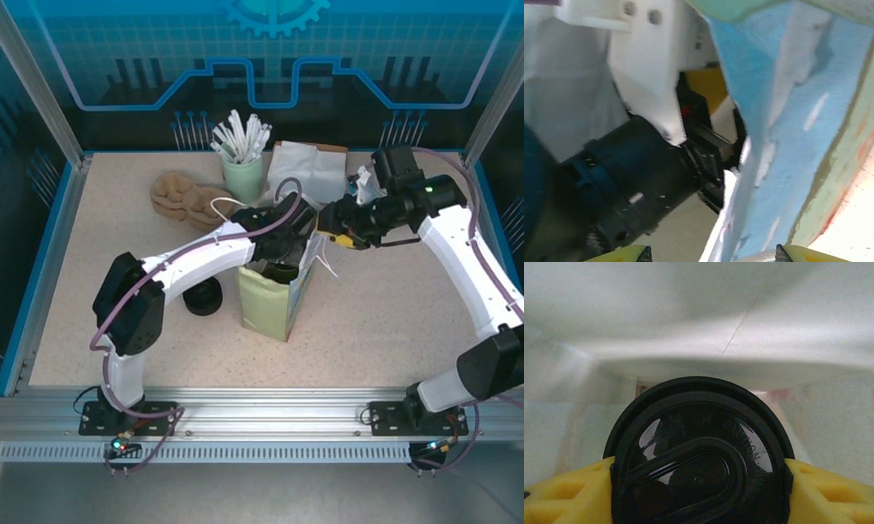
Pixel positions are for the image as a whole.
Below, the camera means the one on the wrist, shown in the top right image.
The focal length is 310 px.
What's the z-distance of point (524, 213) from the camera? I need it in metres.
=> 0.07 m
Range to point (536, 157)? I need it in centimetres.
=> 8 cm
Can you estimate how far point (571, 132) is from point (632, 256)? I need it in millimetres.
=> 155 mm
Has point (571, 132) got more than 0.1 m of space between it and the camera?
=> yep
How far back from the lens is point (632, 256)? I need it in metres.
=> 0.08 m
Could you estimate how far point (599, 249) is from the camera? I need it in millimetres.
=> 143 mm
